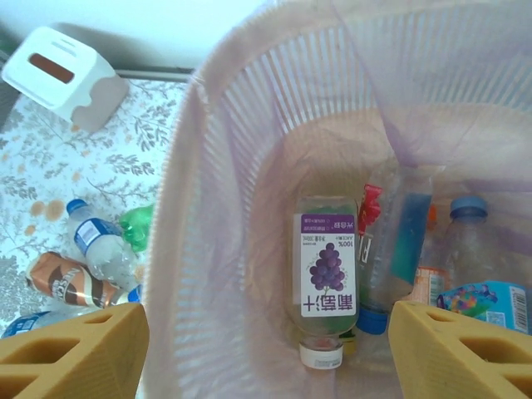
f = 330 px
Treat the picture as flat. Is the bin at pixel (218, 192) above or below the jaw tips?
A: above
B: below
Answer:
A
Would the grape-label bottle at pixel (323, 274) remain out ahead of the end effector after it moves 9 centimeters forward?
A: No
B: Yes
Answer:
B
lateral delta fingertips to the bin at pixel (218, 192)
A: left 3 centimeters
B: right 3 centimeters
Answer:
A
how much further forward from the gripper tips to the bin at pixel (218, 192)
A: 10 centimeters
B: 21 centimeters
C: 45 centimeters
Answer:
A
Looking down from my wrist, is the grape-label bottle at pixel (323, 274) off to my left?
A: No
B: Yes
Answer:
A
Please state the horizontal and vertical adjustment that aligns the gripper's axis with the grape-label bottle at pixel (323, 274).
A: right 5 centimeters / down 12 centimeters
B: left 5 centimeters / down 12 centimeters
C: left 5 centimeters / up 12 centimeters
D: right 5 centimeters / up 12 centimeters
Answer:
A
